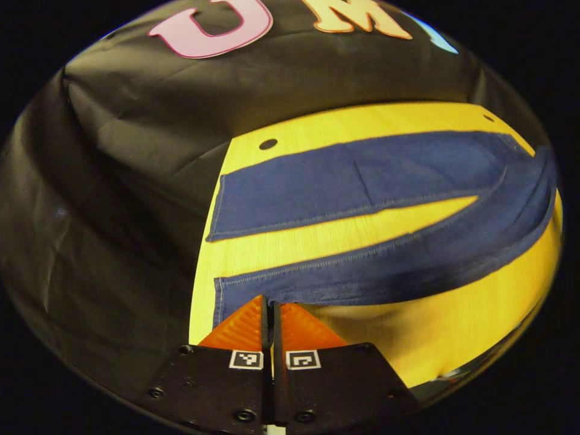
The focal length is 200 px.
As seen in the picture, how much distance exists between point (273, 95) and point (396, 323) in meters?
0.60

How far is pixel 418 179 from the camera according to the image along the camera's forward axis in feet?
0.98

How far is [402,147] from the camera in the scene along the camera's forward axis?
357 millimetres

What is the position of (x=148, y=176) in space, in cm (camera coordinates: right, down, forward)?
(-50.1, -17.0, 54.0)

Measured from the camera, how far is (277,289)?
0.885 ft

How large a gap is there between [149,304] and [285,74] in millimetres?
772

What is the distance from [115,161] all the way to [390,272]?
2.640 ft

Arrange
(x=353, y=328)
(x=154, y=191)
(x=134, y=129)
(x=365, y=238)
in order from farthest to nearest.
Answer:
(x=154, y=191) → (x=134, y=129) → (x=365, y=238) → (x=353, y=328)

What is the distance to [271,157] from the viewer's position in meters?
0.48

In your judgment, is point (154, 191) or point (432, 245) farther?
point (154, 191)

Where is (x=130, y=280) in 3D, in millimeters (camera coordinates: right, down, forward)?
(-426, 192, 364)

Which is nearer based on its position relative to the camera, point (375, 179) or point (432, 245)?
point (432, 245)

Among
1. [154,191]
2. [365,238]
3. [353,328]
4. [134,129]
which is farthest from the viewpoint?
[154,191]

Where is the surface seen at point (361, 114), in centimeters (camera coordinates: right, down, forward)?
(22.5, -35.5, 48.3)

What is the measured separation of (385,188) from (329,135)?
257 mm

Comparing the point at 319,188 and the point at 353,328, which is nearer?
the point at 353,328

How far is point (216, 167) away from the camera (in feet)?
2.10

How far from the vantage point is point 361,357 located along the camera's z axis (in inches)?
2.18

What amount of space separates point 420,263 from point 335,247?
5.30 inches

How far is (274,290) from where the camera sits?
0.27m

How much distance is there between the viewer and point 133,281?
370mm

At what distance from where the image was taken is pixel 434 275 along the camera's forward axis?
198 millimetres

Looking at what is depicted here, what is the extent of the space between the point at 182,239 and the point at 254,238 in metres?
0.45
